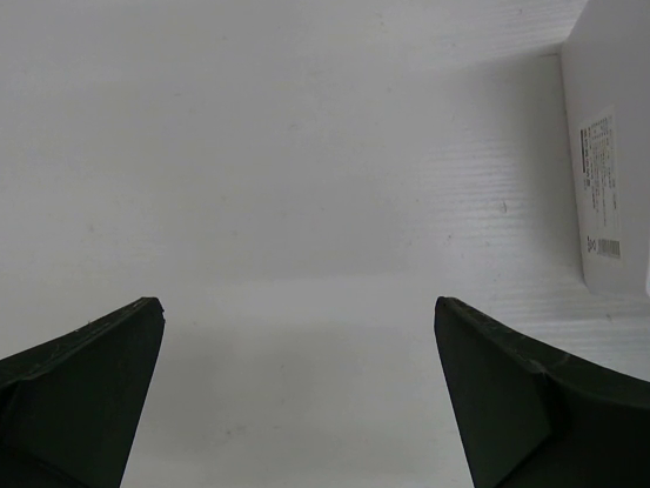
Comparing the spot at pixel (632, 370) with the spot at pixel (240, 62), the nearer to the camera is the spot at pixel (632, 370).
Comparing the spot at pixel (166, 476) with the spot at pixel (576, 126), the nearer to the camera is the spot at pixel (576, 126).
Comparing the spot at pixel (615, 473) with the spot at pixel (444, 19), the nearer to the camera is the spot at pixel (615, 473).
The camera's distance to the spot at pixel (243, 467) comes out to twenty-eight centimetres.
